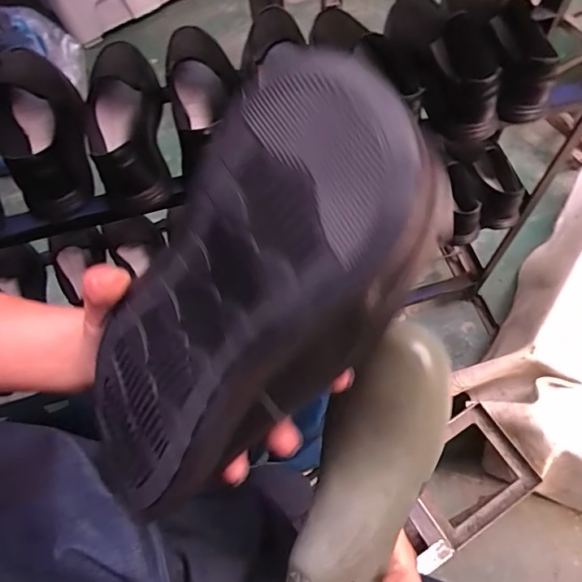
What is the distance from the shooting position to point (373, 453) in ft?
0.944

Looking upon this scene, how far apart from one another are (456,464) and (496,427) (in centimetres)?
30.4

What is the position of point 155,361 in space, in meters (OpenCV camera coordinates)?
(-0.066, 0.036, 0.232)

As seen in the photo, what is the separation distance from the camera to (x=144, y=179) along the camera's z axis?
576mm

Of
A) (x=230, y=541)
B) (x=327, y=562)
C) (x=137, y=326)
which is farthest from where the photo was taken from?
(x=230, y=541)

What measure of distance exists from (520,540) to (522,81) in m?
0.955

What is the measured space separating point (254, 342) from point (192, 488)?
0.109 meters

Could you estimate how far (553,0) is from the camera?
0.701m

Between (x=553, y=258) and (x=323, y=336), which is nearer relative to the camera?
(x=323, y=336)

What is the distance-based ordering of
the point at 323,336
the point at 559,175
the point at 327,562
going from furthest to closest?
the point at 559,175, the point at 327,562, the point at 323,336

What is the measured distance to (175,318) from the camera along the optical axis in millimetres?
223

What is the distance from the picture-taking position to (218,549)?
415 millimetres

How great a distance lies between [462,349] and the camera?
123.3 cm

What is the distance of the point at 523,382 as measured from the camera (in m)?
0.907

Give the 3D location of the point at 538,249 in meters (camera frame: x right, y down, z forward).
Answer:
(0.688, -0.114, 1.232)

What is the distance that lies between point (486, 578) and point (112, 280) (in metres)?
1.111

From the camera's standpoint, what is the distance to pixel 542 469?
0.813 metres

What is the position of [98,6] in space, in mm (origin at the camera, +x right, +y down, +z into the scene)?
(-640, -949, 1672)

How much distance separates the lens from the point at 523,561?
0.972m

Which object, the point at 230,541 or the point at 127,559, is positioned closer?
the point at 127,559

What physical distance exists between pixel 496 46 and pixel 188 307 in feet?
1.944

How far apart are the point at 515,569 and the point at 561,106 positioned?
3.159ft

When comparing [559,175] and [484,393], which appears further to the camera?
[559,175]
